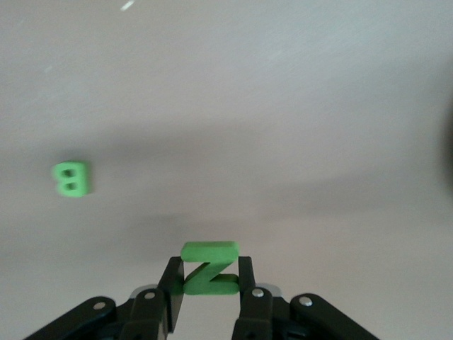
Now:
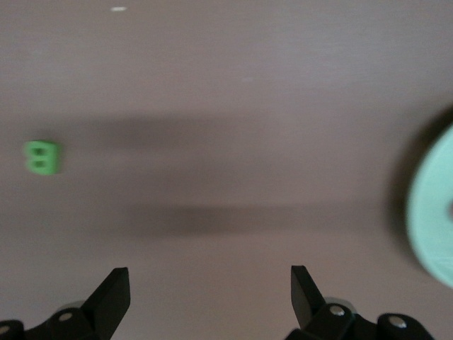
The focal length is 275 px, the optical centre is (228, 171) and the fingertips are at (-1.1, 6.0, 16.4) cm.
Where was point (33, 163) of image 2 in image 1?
[64, 186]
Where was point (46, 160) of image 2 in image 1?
[76, 181]
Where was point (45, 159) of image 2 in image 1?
[75, 180]
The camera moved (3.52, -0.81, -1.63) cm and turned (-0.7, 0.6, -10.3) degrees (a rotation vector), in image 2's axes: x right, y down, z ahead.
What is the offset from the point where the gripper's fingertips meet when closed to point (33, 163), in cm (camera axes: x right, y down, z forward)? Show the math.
Same point in image 1: (64, 186)
Lens distortion: small
Corrected for the turn = (64, 186) rotated by (0.7, -0.6, 10.3) degrees = (60, 153)
Shift in x = 60 − 33 = 27 px
Pixels from centre = 60 − 228 = -168 px
Depth = (focal length × move right − pixels from centre × move ahead) ÷ shift = (275 × 3.52 − (-168) × (-1.63)) ÷ 27 = (968 − 273.84) ÷ 27 = 694.16 ÷ 27 = 25.7 cm
Right of the camera ≈ -18.4 cm
Down from the camera ≈ -0.7 cm
Offset = (right, down, depth) − fingertips = (-18.4, -0.7, 25.7) − (-1.1, 6.0, 16.4) = (-17.3, -6.7, 9.3) cm
Between the fingers? no
